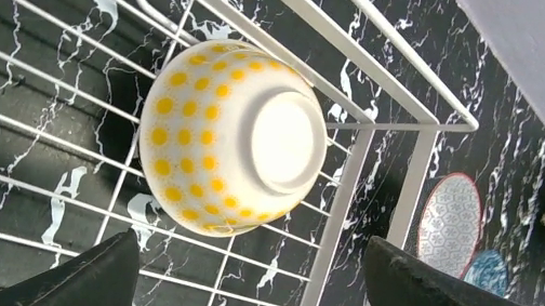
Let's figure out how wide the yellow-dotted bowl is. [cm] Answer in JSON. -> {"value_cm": 10.2}
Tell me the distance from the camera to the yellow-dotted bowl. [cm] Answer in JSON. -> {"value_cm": 20.9}
